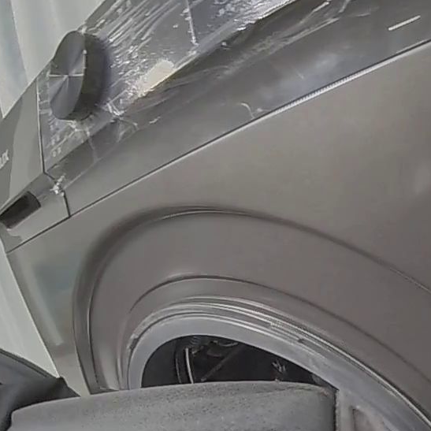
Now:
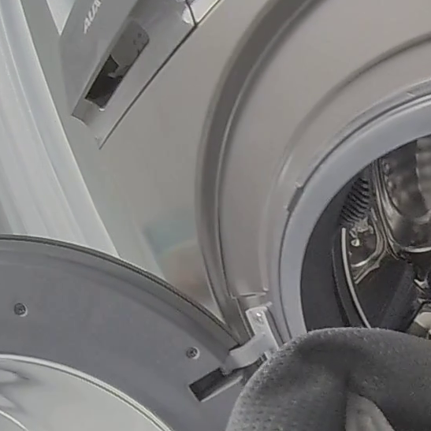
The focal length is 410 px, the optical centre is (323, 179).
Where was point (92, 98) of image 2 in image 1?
[2, 220]
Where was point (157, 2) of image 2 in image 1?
[46, 188]
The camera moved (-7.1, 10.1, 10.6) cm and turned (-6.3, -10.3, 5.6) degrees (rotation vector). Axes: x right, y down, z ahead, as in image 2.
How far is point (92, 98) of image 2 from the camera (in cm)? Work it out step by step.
Match in image 1: (2, 220)
Lens distortion: too large to triangulate
Depth by eye ≈ 33.1 cm
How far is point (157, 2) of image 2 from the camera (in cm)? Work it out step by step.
Match in image 1: (46, 188)
Lens distortion: too large to triangulate
Depth by eye ≈ 23.3 cm
